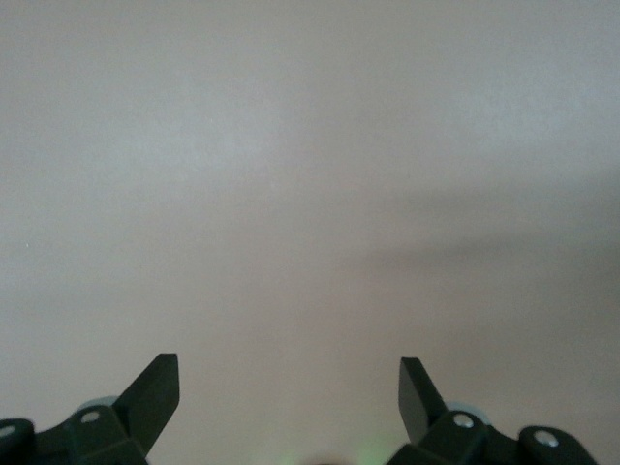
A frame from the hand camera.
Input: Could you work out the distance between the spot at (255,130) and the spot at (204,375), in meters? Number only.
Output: 0.429
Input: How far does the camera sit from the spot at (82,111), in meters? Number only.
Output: 0.587
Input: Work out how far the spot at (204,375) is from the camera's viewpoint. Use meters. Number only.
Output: 0.660
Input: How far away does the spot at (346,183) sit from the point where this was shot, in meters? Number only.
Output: 0.595
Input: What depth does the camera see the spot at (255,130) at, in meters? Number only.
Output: 0.585
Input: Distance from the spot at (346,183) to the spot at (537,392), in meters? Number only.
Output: 0.493
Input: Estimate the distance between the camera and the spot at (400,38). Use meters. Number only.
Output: 0.556
